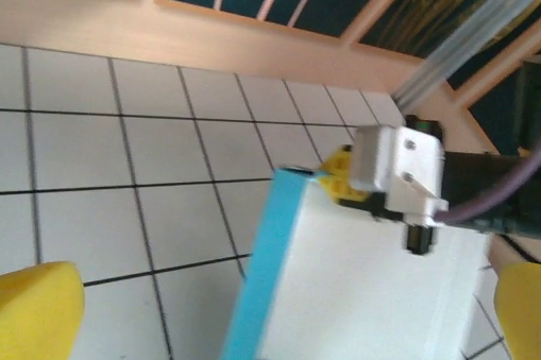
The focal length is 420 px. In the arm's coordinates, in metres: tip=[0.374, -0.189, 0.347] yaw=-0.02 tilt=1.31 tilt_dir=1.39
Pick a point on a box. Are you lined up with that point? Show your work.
Box: at (369, 308)
Spot straight below the gripper: below the picture
Gap right in the picture ≈ 0.202 m
Gap up in the picture ≈ 0.109 m
Picture right, in the arm's axes = (cos(yaw), sin(yaw)) = (cos(-0.02), sin(-0.02)) = (1.000, -0.020)
Picture up, in the arm's axes = (-sin(yaw), cos(yaw)) = (0.020, 1.000)
Move = gap right * picture right + gap up * picture up = 0.202 * (1.000, -0.020) + 0.109 * (0.020, 1.000) = (0.204, 0.105) m
New position = tip + move = (0.374, -0.189) + (0.204, 0.105) = (0.578, -0.084) m
Length of the move = sqrt(0.204^2 + 0.105^2) = 0.229 m
Lined up (within 0.02 m)? 0.229 >= 0.02, so no
